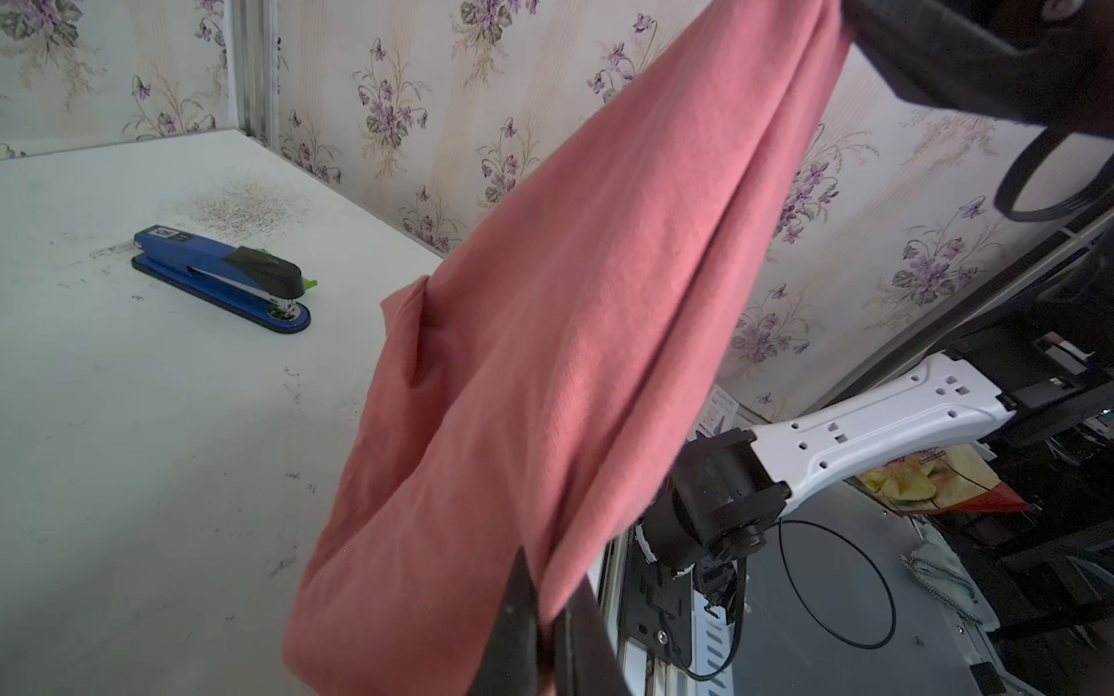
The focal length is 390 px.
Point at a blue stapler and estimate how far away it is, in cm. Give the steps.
Location: (253, 283)
Edge pixels: (211, 303), (235, 247)
Span in pixels = √((235 − 211)² + (303 − 247)²) = 61 px
Physical span ≈ 6.1 cm
Depth = focal length × physical span / span in pixels = 390 × 6.1 / 61 = 39.0 cm
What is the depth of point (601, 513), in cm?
7.4
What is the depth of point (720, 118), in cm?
8.3
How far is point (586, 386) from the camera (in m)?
0.080
